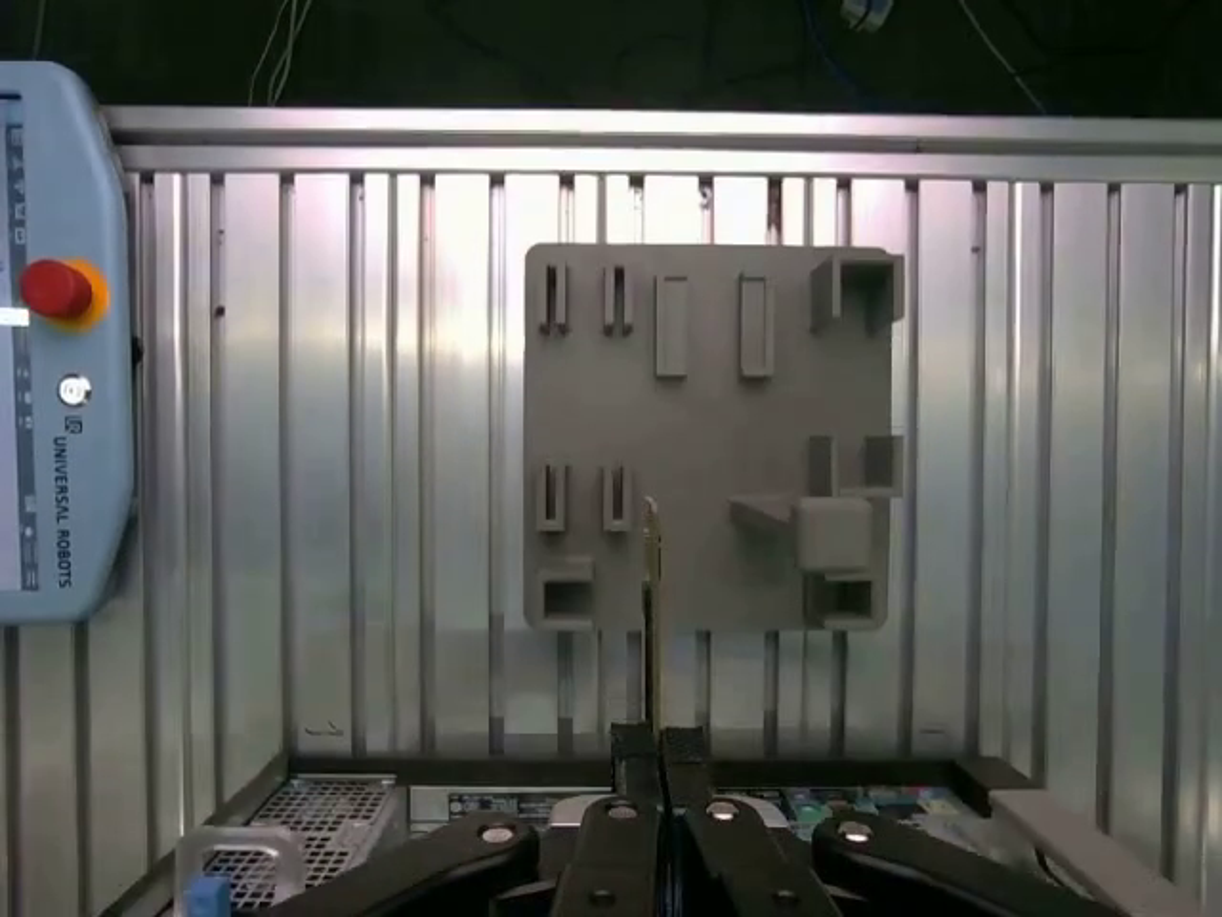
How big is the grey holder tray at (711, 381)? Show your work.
Actual size ≈ 21.6 cm
Edges: (711, 629), (715, 247)
Apparent size = √((715 - 711)² + (629 - 247)²) = 382 px
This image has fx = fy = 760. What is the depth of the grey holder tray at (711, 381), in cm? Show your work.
Depth = focal length × actual size / apparent size = 760 × 21.6 / 382 = 43.0 cm
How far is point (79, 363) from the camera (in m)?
0.393
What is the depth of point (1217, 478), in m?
0.439
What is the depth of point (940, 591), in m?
0.438
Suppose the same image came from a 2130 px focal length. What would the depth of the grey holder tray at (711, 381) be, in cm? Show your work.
Depth = focal length × actual size / apparent size = 2130 × 21.6 / 382 = 120.4 cm
